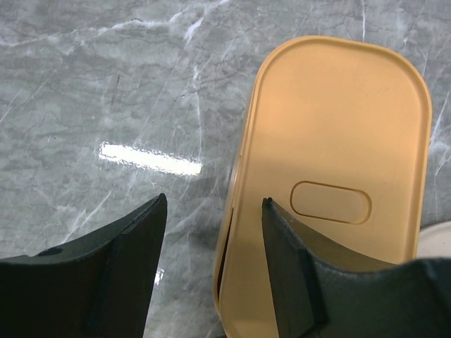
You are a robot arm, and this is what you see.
**Question:** What is the projected distance from the fingertips to the lunch box at pixel (338, 127) along the approach direction in mm? A rough figure will do.
**Answer:** 39

**Question:** Lateral offset, tool tip to the lunch box at pixel (338, 127) in mm? A rough figure will do. Count right as positive.
**Answer:** 71

